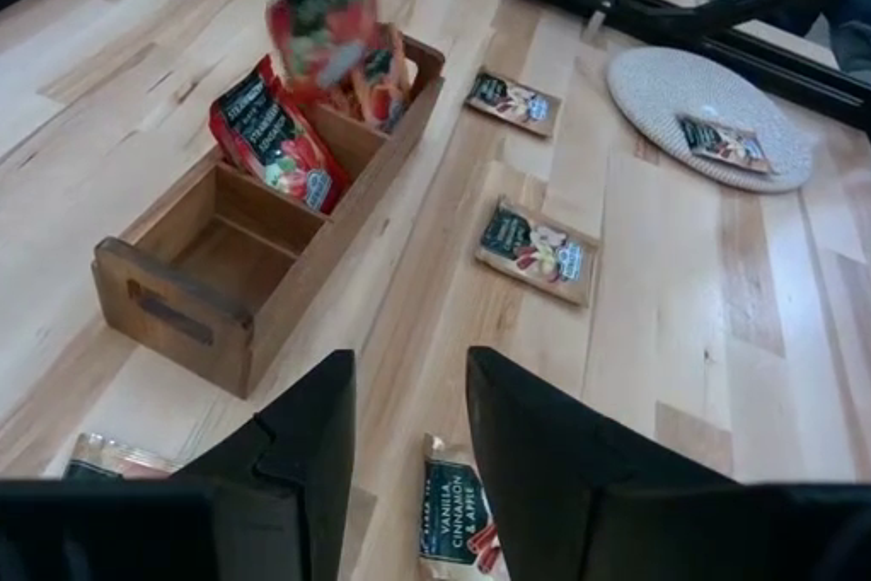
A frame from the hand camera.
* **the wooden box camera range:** 29.1 centimetres
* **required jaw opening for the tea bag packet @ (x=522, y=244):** 7.5 centimetres
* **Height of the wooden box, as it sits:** 6.2 centimetres
